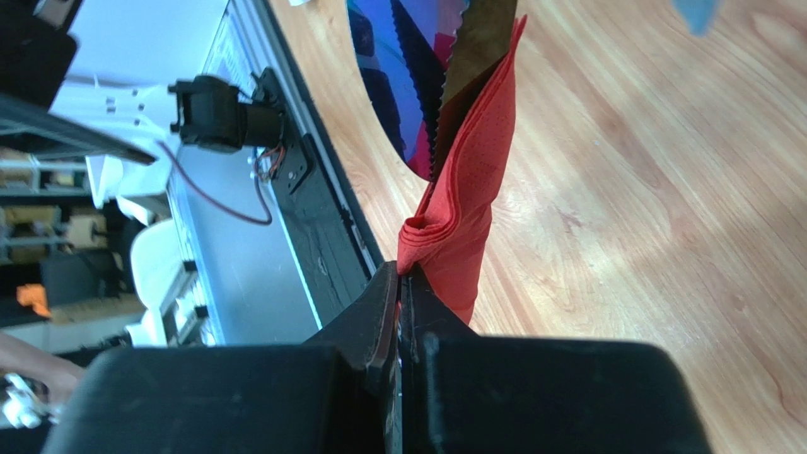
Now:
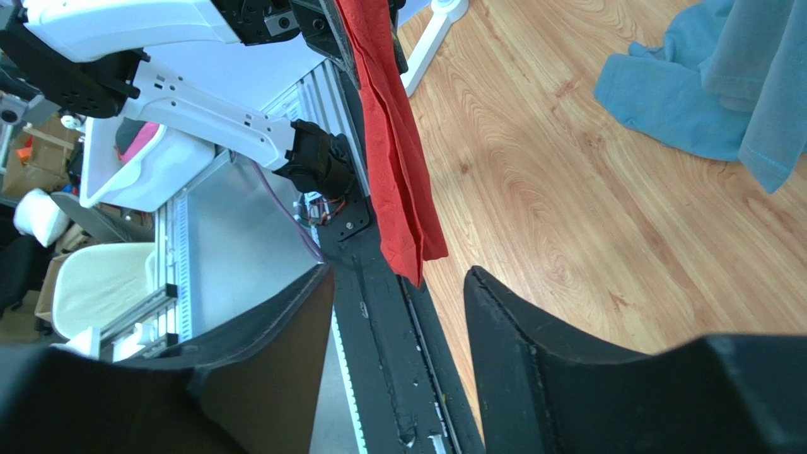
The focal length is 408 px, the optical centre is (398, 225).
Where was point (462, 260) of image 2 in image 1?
[398, 194]
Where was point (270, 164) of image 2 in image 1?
[169, 139]
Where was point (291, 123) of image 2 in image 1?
[169, 89]
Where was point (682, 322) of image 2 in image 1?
[655, 242]
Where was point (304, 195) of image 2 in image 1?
[256, 149]
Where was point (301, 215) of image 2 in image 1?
[256, 172]
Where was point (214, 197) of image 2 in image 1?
[197, 166]
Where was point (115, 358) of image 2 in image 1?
[176, 329]
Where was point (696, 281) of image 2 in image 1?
[672, 176]
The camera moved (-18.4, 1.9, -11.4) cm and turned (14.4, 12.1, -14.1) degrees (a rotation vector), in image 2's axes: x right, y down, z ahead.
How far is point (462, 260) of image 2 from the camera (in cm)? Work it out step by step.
In image 1: (398, 194)
Lens distortion: small
Corrected for the turn = (398, 194) rotated by (-14.4, -12.1, 14.1) degrees = (305, 287)
Shift in x = 305 - 462 = -157 px
Pixels from centre = 305 - 398 = -93 px
Depth = (focal length * move right - pixels from centre * move ahead) / shift = (408 * (-18.4) - (-93) * (-11.4)) / (-157) = (-7507.2 - 1060.2) / (-157) = -8567.4 / (-157) = 54.6 cm
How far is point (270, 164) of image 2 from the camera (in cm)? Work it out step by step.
In image 1: (169, 139)
Lens distortion: small
Corrected for the turn = (169, 139) rotated by (-14.4, -12.1, 14.1) degrees = (72, 167)
Shift in x = 72 - 270 = -198 px
Pixels from centre = 72 - 398 = -326 px
Depth = (focal length * move right - pixels from centre * move ahead) / shift = (408 * (-18.4) - (-326) * (-11.4)) / (-198) = (-7507.2 - 3716.4) / (-198) = -11223.6 / (-198) = 56.7 cm
